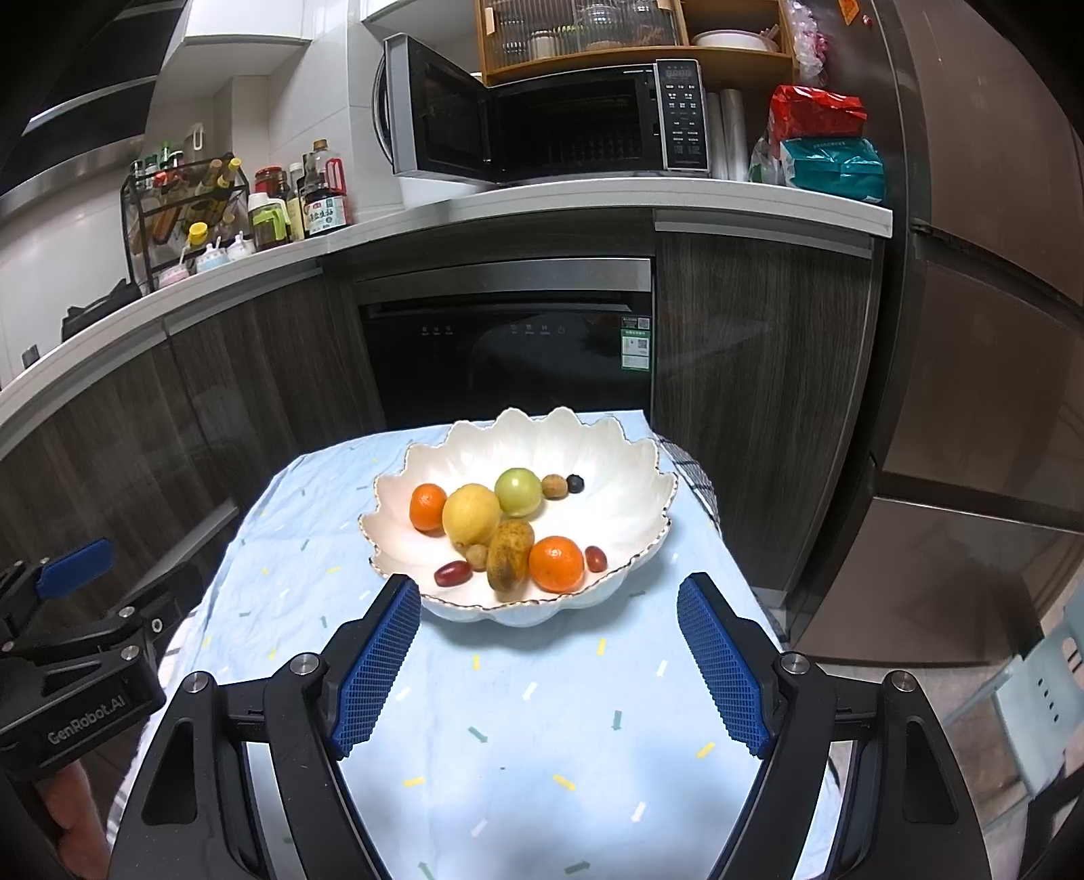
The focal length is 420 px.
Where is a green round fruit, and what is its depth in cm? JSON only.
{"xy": [517, 487], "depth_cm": 39.7}
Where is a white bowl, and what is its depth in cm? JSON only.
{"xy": [618, 512], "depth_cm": 40.2}
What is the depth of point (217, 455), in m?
0.548
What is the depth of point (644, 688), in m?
0.257
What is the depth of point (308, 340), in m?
0.696
